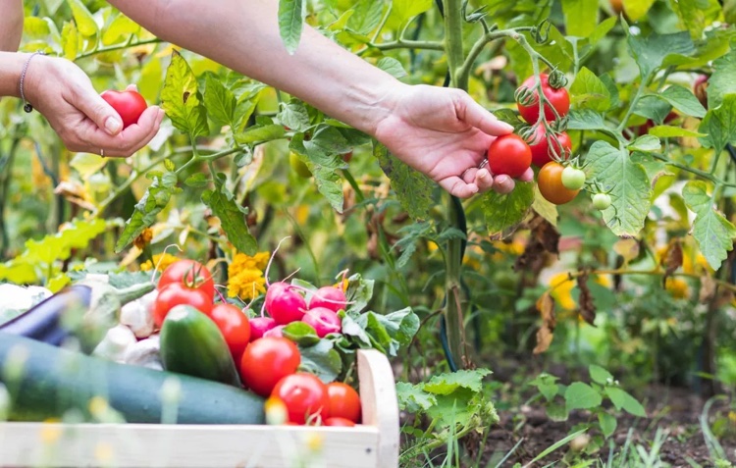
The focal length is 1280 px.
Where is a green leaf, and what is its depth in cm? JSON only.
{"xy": [620, 187], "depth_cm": 139.7}
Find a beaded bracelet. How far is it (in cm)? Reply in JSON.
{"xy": [23, 78], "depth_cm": 144.3}
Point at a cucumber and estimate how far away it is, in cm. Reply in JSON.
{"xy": [195, 346], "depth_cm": 116.9}
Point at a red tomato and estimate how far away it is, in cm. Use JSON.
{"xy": [303, 396], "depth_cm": 115.7}
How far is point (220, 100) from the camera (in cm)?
152.7
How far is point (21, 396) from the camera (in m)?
1.120
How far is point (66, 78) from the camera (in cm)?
141.7
